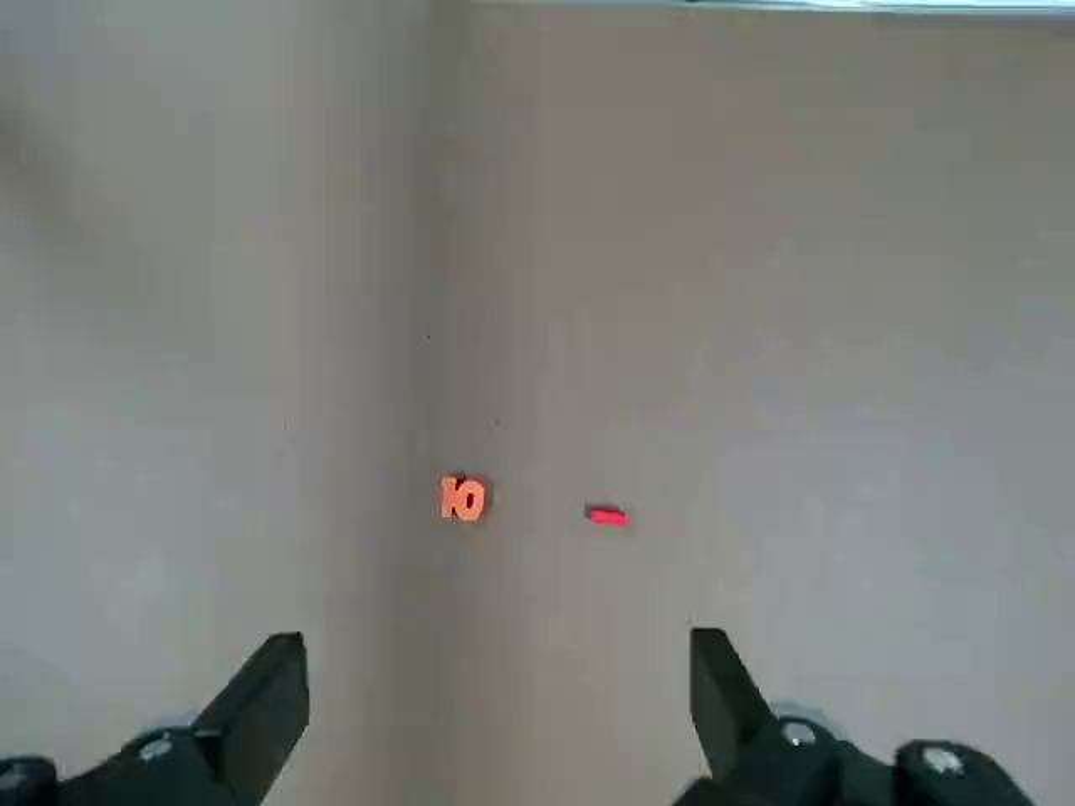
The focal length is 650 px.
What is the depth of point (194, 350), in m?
0.59
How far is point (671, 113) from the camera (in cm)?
58.3
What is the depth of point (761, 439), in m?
0.60
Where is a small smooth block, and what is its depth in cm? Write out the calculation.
Location: (461, 494)
Endpoints: (443, 498), (485, 501)
Apparent size = sqrt((485 - 443)**2 + (501 - 498)**2) = 42 px
Physical size ~ 3.9 cm
Depth = focal length * physical size / apparent size = 650 * 3.9 / 42 = 60.4 cm
